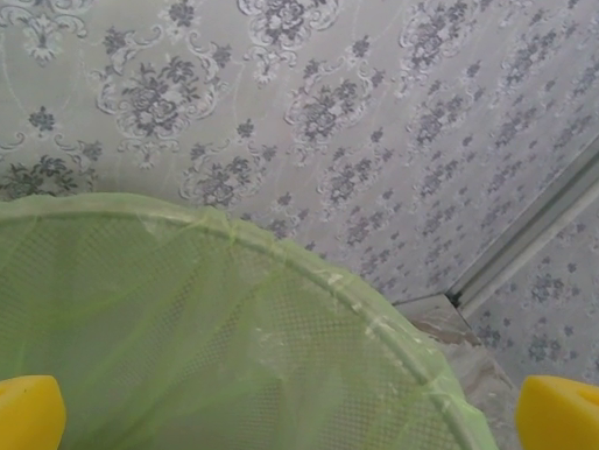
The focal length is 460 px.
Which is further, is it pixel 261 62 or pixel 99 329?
pixel 261 62

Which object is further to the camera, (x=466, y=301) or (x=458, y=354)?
(x=466, y=301)

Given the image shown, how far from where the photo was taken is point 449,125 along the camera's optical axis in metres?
0.391

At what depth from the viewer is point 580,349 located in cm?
61.5

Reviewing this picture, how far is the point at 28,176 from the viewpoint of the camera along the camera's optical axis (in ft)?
0.791

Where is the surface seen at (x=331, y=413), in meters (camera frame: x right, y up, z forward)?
(0.015, -0.091, 0.221)

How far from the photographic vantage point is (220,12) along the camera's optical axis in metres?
0.225

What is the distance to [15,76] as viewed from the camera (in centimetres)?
20.1

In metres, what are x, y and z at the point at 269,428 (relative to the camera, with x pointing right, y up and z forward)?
(-0.016, -0.112, 0.248)

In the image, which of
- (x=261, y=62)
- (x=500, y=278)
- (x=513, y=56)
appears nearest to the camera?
(x=261, y=62)

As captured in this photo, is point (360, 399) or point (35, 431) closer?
point (35, 431)

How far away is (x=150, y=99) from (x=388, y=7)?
0.148 meters

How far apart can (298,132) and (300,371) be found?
0.531 ft

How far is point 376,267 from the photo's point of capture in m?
0.544

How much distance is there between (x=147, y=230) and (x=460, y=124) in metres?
0.301

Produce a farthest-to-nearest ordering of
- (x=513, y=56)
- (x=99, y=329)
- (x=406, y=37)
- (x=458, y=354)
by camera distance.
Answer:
1. (x=458, y=354)
2. (x=513, y=56)
3. (x=406, y=37)
4. (x=99, y=329)

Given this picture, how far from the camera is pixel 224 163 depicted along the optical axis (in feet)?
0.994

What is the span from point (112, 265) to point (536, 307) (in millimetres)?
632

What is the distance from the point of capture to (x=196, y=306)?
22.6 centimetres

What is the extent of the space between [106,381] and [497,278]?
1.971ft

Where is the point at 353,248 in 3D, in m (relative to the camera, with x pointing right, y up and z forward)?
(0.056, -0.025, 0.480)

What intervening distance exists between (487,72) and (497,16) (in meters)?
0.049

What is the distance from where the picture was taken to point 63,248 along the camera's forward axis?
0.188m
